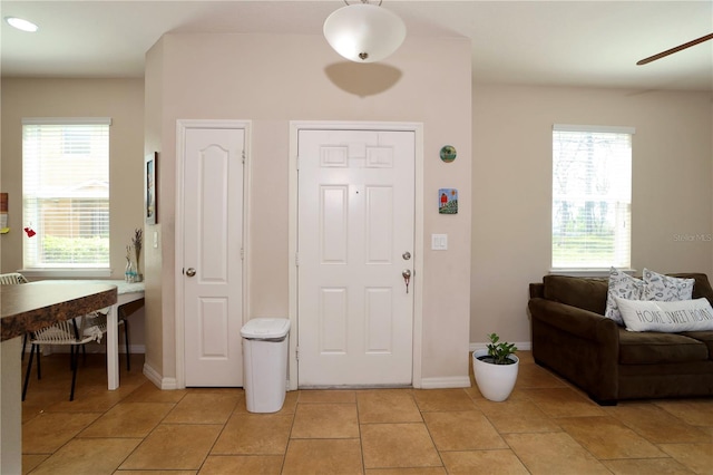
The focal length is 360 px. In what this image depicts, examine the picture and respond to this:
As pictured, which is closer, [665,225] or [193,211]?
[193,211]

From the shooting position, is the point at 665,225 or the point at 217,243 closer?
the point at 217,243

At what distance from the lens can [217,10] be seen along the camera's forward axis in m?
2.64

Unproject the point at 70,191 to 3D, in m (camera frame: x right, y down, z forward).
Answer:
(-2.98, -0.48, 3.75)

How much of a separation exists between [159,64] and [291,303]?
2270 millimetres

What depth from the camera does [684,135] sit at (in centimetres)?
405

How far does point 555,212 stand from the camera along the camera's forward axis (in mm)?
3936

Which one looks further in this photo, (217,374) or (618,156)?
(618,156)

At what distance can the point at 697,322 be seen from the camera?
2.89 meters

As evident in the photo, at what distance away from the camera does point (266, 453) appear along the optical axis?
6.91 ft

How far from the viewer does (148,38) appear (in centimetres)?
299

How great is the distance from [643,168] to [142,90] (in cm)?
549

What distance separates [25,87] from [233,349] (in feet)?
11.7

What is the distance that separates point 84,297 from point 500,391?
270 cm

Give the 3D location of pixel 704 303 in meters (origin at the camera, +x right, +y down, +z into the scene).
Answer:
(2.91, 0.55, 3.00)

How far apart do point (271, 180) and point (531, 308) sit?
277cm

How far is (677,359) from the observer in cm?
269

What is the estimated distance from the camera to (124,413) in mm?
2564

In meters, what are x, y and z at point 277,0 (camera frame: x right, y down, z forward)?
(-0.55, -1.67, 2.53)

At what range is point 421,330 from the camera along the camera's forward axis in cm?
299

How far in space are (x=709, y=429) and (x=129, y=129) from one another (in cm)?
544
